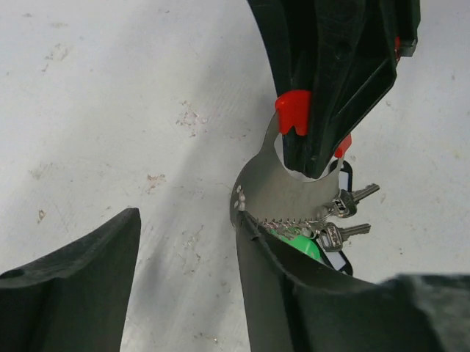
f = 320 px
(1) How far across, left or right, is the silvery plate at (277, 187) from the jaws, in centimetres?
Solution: 6.0 centimetres to the right, more or less.
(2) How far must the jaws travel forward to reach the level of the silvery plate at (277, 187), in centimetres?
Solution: The silvery plate at (277, 187) is 5.5 centimetres ahead.
